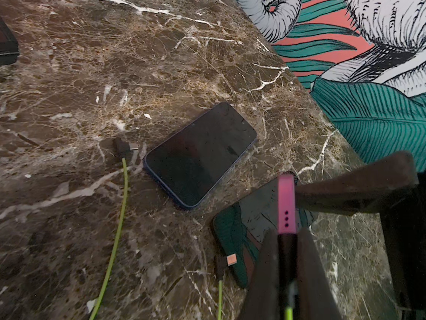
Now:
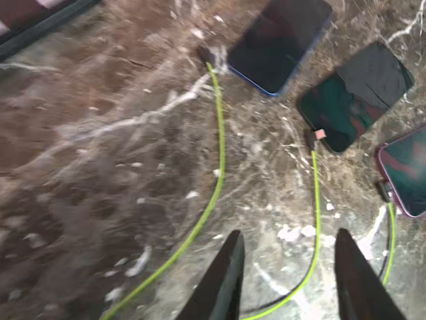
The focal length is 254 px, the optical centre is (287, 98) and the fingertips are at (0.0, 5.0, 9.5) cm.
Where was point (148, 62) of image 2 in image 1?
[46, 142]
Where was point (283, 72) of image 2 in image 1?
[203, 184]
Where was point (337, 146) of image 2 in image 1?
[243, 279]
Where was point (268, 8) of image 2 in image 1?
[200, 119]
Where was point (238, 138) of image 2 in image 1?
[134, 256]
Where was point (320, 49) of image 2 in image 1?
[242, 168]
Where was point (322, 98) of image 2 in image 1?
[238, 219]
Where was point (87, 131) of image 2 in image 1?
out of view
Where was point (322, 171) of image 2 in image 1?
[226, 309]
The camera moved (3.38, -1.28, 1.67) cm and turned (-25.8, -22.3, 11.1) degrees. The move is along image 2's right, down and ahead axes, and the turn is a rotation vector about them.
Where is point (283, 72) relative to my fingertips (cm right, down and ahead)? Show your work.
Match in image 1: (203, 184)
Lens distortion: small
With the camera's turn undone = (203, 184) rotated by (25.8, 22.3, -11.1) degrees = (313, 69)
Parallax in x = 313 − 283 = 30 px
Pixels from centre = 313 − 287 = 26 px
Depth = (focal length × move right − pixels from centre × move ahead) / parallax = (254 × 3.38 − 26 × 1.67) / 30 = (858.52 − 43.42) / 30 = 815.1 / 30 = 27.2 cm
Right of the camera ≈ -0.5 cm
Down from the camera ≈ -2.6 cm
Offset = (right, down, depth) − fingertips = (-0.5, -2.6, 27.2) − (0.0, 5.0, 9.5) = (-0.5, -7.6, 17.7) cm
Would closing now pinch that exact spot? no
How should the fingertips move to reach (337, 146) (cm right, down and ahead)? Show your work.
Match in image 1: (243, 279)
Lens distortion: small
With the camera's turn undone = (243, 279) rotated by (25.8, 22.3, -11.1) degrees = (364, 139)
Parallax in x = 364 − 337 = 27 px
Pixels from centre = 364 − 287 = 77 px
Depth = (focal length × move right − pixels from centre × move ahead) / parallax = (254 × 3.38 − 77 × 1.67) / 27 = (858.52 − 128.59) / 27 = 729.93 / 27 = 27.0 cm
Right of the camera ≈ 5.3 cm
Down from the camera ≈ 4.8 cm
Offset = (right, down, depth) − fingertips = (5.3, 4.8, 27.0) − (0.0, 5.0, 9.5) = (5.3, -0.2, 17.5) cm
Would closing now pinch that exact spot? no
